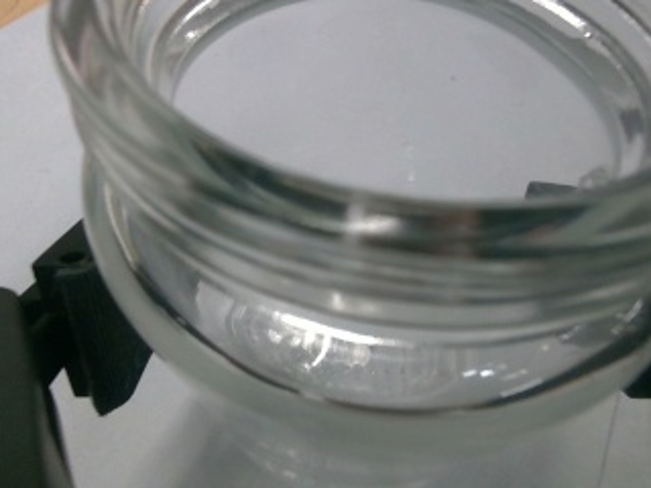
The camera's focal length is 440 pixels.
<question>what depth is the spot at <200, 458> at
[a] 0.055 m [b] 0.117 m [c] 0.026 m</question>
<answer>[b] 0.117 m</answer>
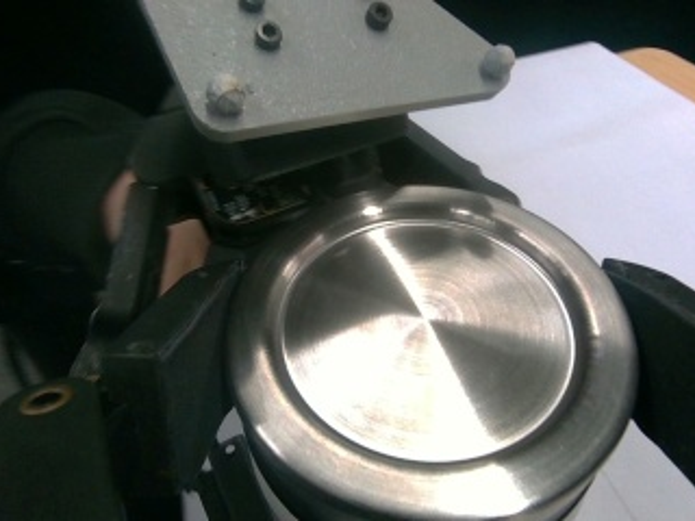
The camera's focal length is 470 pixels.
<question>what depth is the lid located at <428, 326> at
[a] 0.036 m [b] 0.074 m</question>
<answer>[b] 0.074 m</answer>
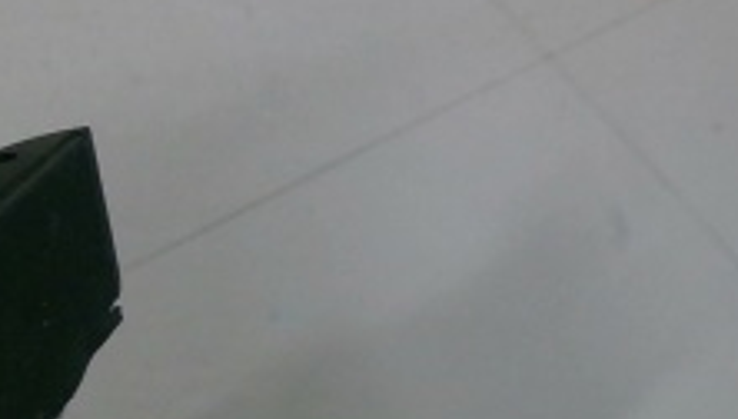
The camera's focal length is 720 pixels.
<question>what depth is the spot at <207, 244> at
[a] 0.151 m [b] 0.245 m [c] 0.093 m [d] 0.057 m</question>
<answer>[a] 0.151 m</answer>
